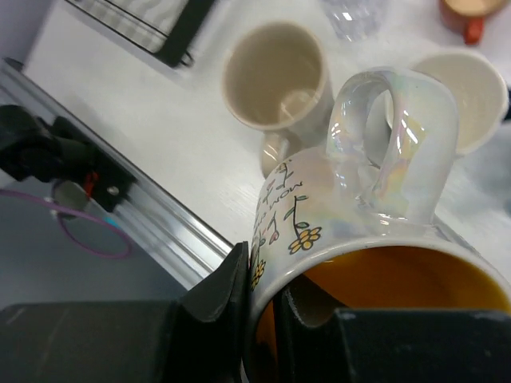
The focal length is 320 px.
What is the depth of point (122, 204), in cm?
48.1
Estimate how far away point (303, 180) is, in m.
0.125
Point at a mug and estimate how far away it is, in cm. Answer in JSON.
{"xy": [275, 84], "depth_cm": 34.0}
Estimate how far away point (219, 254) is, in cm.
41.8
